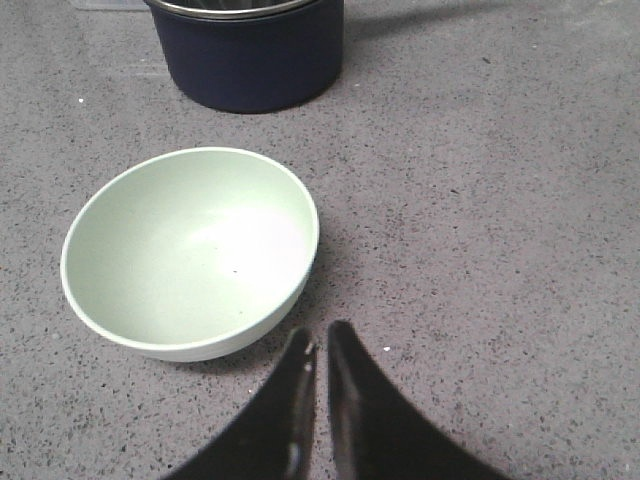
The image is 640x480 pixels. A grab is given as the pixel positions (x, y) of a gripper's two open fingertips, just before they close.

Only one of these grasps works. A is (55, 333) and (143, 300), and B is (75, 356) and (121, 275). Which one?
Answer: A

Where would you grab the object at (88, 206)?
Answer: [[42, 327], [149, 287]]

